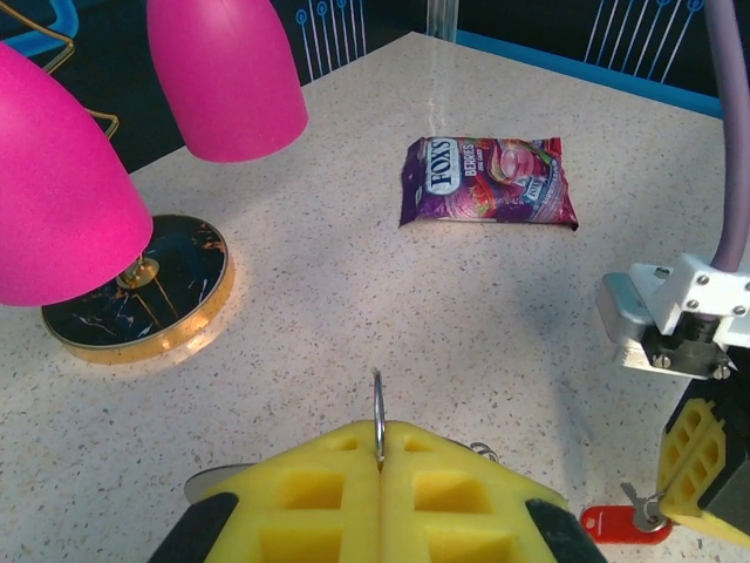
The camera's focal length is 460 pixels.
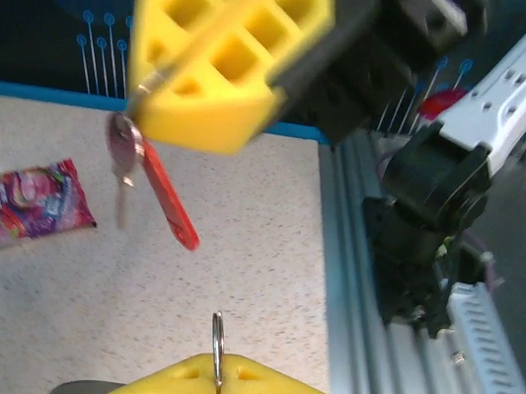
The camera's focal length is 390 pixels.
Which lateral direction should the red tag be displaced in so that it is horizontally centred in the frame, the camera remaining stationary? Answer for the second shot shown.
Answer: Right.
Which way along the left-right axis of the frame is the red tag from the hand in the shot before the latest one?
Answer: Right.
